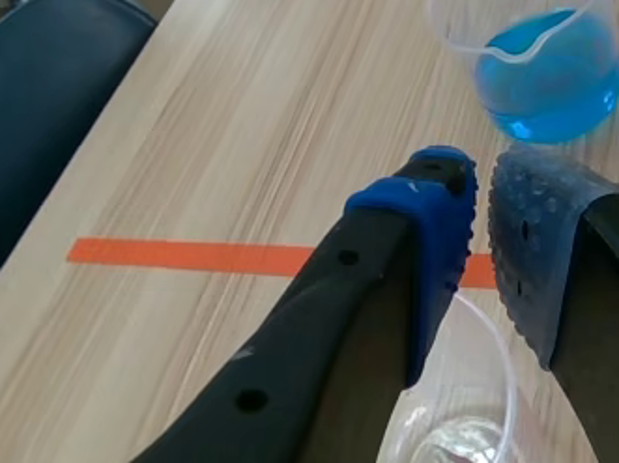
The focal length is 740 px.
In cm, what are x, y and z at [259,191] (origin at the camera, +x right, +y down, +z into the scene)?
(-3.1, -2.6, 48.2)

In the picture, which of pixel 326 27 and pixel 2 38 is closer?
pixel 326 27

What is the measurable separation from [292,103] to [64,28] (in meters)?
0.260

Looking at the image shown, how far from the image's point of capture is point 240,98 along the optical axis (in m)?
0.554

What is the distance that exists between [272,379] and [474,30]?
1.170 feet

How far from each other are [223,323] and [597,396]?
34.6 centimetres

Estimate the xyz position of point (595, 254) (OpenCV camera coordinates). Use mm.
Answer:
(37, 3, 91)

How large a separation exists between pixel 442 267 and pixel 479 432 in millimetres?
232

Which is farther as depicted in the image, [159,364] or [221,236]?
[221,236]

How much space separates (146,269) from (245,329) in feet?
0.337

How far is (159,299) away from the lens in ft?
1.532

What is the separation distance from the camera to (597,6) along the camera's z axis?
1.047 ft

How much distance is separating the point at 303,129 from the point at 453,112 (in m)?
0.109

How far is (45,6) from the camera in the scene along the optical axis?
0.662 m

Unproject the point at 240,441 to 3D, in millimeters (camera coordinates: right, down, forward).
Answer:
(-6, 18, 65)

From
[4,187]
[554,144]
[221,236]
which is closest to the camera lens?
[554,144]

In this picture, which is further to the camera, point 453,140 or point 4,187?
point 4,187

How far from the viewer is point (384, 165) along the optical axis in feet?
1.443

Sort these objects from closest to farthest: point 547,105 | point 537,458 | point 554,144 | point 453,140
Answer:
point 537,458 < point 547,105 < point 554,144 < point 453,140

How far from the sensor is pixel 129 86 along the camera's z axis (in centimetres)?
64.2

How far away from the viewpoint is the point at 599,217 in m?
0.092

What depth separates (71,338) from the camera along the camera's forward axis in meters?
0.486

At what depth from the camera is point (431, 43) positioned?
48.6 centimetres
